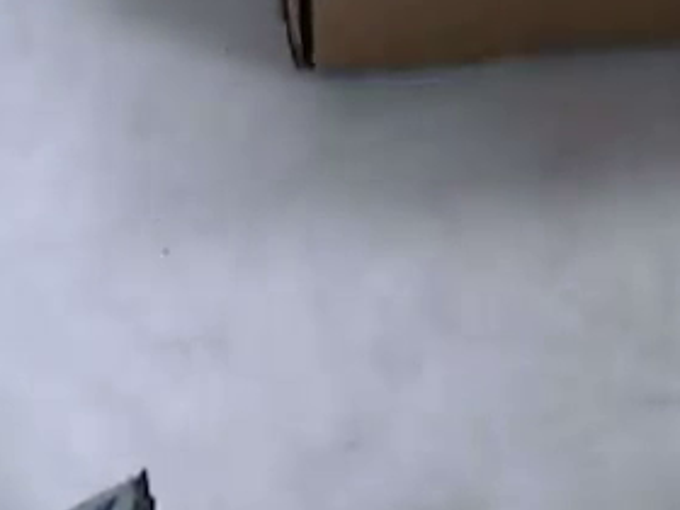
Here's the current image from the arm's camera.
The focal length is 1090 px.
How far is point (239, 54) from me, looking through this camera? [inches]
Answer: 7.4
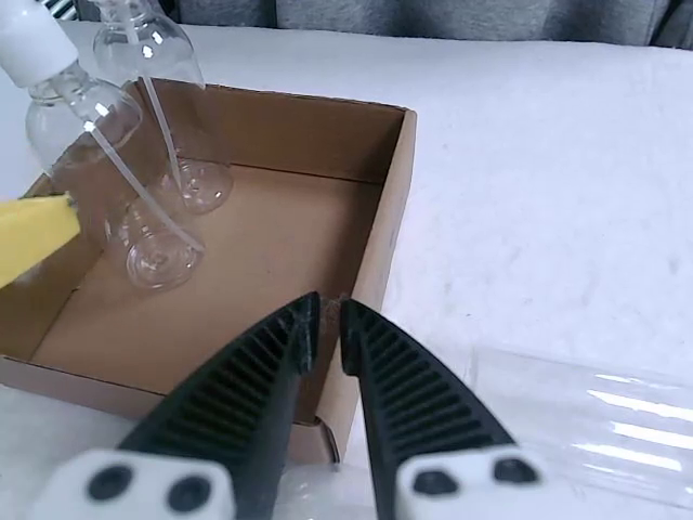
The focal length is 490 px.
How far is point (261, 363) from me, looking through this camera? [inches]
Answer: 4.3
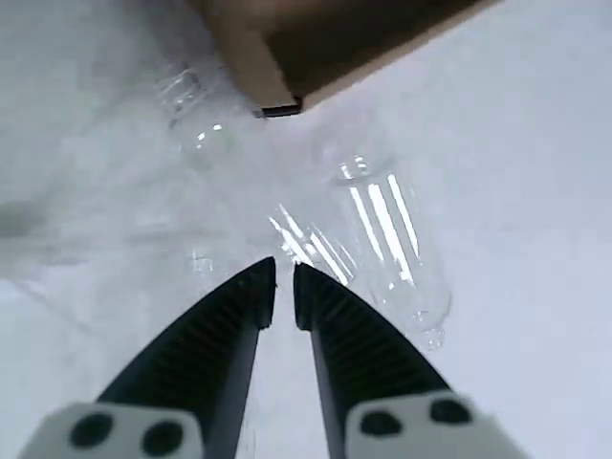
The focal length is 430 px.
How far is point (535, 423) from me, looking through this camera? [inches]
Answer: 14.0
